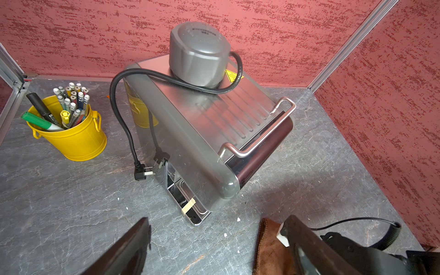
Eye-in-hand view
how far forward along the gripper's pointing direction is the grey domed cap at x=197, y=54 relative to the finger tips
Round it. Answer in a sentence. Ignoring sideways offset, the grey domed cap at x=197, y=54 is ahead of the fingertips along the gripper's pointing direction by 5 inches.
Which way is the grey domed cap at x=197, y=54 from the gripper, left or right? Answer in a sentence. In the photo, the grey domed cap at x=197, y=54 is found to the left of the gripper.
